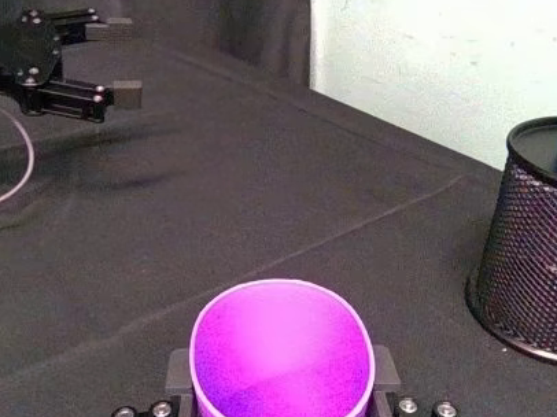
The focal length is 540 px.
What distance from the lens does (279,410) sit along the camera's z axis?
0.183m

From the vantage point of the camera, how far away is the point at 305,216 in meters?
0.389

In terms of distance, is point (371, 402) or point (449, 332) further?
point (449, 332)

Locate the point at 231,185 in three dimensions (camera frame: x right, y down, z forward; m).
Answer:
(-0.038, -0.018, 0.425)

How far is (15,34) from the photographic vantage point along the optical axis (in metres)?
0.344

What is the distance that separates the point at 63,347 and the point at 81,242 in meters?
0.095

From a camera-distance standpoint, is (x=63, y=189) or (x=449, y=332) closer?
(x=449, y=332)

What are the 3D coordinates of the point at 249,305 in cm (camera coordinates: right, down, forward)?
(-0.9, 3.0, 16.8)

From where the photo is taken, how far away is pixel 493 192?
1.372 feet

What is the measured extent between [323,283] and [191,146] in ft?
0.715

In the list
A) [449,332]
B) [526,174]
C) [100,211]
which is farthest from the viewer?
[100,211]

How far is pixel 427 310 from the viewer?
0.307 metres

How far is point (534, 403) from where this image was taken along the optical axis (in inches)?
10.03

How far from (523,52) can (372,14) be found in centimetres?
27.4

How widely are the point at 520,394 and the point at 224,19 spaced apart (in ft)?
2.535

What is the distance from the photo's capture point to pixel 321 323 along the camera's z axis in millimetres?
168

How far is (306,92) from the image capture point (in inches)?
24.06

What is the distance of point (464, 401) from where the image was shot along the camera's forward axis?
0.836 feet

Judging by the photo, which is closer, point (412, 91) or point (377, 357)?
point (377, 357)

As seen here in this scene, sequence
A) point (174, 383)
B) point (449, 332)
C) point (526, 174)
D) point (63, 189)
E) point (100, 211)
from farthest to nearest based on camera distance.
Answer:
point (63, 189)
point (100, 211)
point (449, 332)
point (526, 174)
point (174, 383)

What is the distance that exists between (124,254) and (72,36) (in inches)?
6.67

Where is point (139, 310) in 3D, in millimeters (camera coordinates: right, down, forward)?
(-78, 57, 299)

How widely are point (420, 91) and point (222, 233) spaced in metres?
0.582
